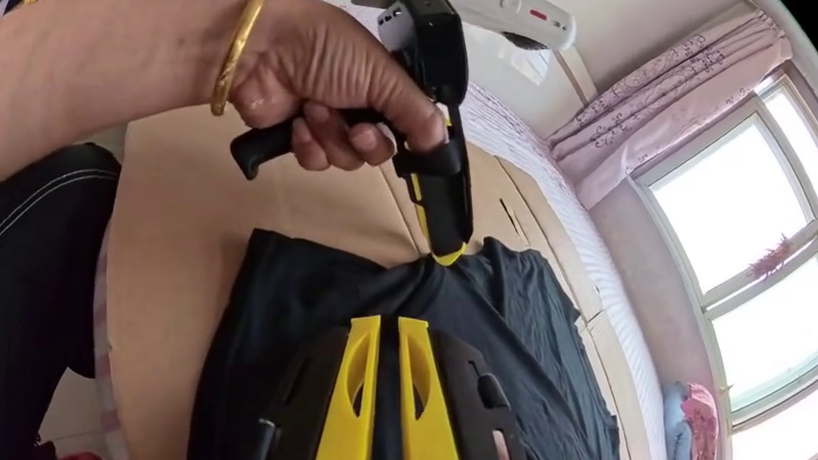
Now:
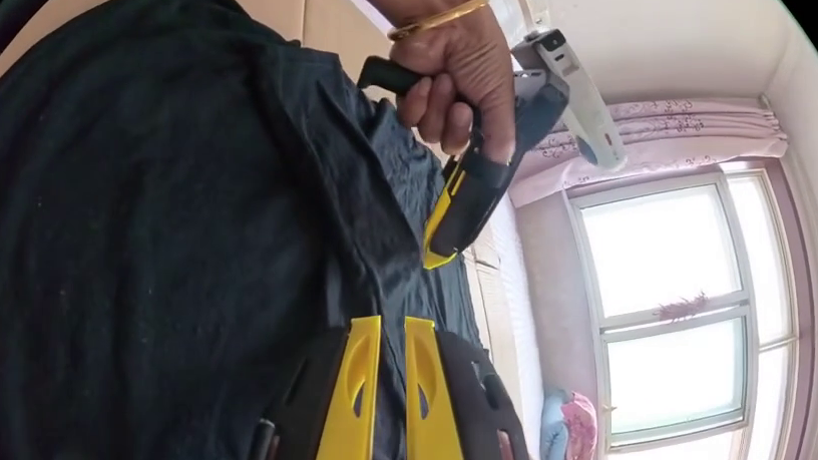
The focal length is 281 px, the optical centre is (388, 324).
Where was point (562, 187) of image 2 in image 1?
[626, 173]
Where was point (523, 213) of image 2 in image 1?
[597, 213]
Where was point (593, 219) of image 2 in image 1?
[663, 194]
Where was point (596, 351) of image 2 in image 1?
[703, 332]
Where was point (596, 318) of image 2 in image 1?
[695, 297]
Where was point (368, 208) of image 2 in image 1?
[529, 399]
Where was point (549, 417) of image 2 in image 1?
[672, 419]
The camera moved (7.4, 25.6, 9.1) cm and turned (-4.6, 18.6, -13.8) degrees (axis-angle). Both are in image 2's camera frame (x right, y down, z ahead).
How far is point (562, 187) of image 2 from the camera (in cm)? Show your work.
Match in image 1: (626, 173)
Lens distortion: too large to triangulate
Depth by eye ≈ 210.8 cm
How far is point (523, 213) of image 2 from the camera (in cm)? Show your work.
Match in image 1: (597, 213)
Lens distortion: too large to triangulate
Depth by eye ≈ 240.1 cm
